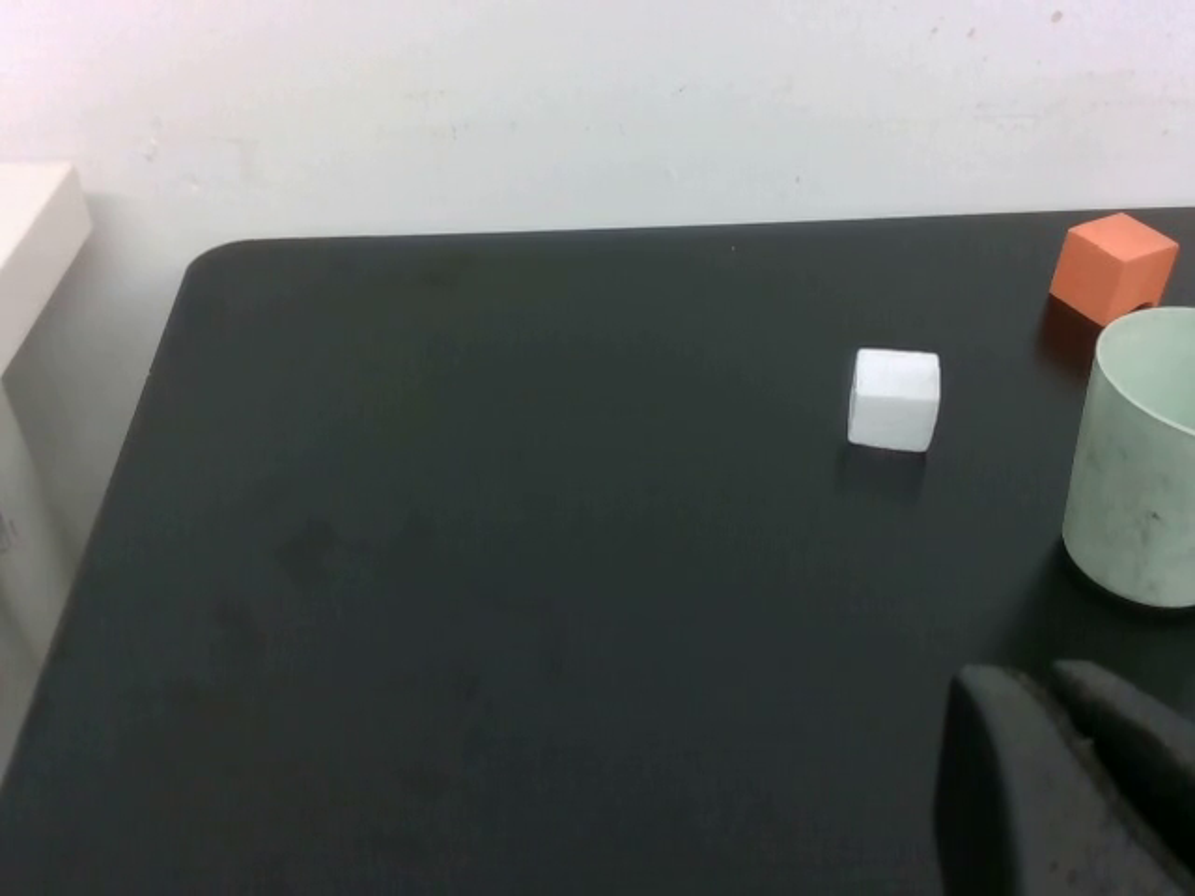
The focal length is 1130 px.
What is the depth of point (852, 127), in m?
0.60
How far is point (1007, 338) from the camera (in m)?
0.54
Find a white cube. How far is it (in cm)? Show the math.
Pixel: (893, 398)
Edges: (886, 452), (901, 352)
Apparent span = √((901 - 886)² + (452 - 352)²) = 101 px
Physical span ≈ 4.3 cm
Depth = focal length × physical span / apparent span = 1130 × 4.3 / 101 = 48.1 cm
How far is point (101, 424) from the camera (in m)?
0.67
